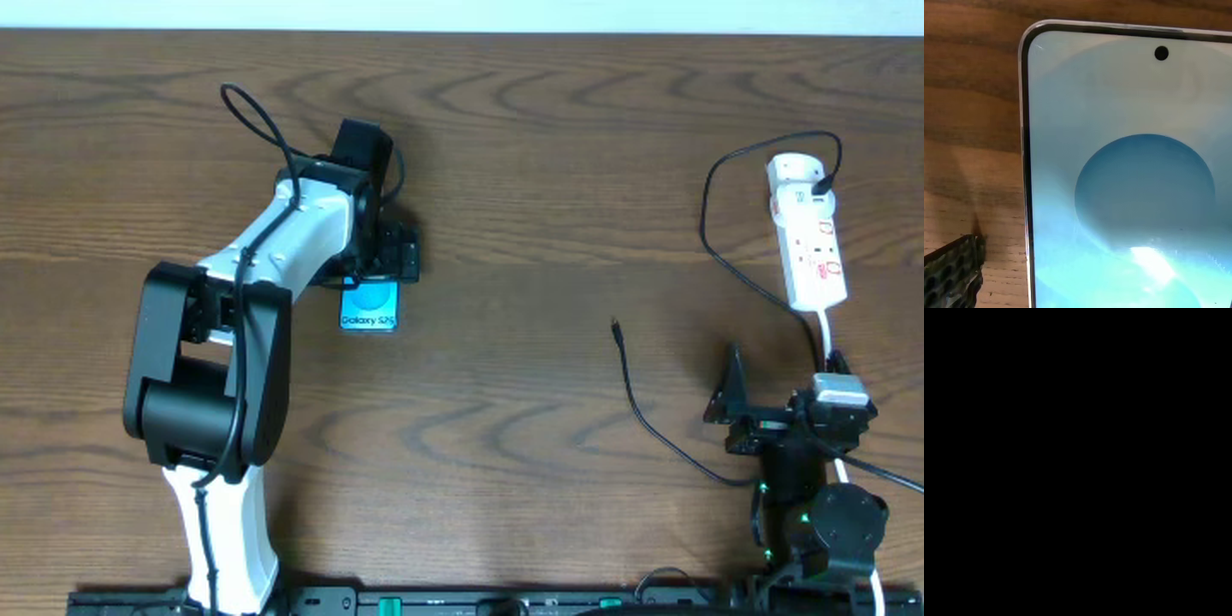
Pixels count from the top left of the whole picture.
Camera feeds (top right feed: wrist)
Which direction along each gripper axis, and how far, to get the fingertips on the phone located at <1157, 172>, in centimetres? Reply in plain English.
Move 1.4 centimetres right, 3.2 centimetres up and 0.0 centimetres back.
